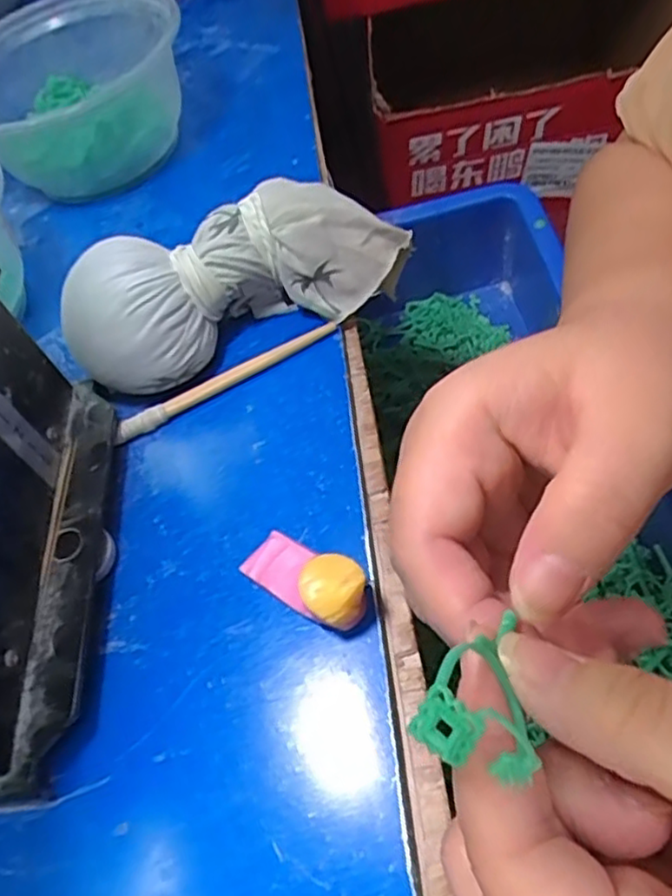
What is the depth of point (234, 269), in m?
0.261
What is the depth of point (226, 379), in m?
0.278
